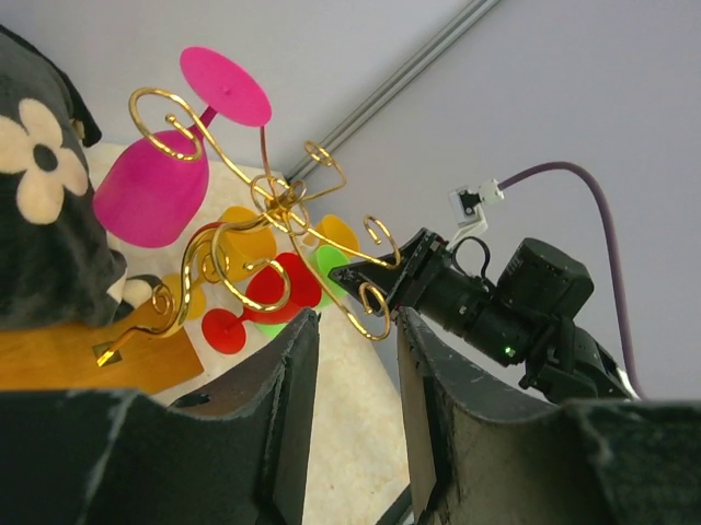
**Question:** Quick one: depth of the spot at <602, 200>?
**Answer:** 28 inches

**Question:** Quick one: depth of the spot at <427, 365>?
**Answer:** 4 inches

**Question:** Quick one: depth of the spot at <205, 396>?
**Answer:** 3 inches

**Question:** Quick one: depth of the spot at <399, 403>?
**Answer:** 34 inches

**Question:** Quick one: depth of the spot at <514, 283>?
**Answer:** 15 inches

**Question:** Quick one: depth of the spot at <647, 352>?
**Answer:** 27 inches

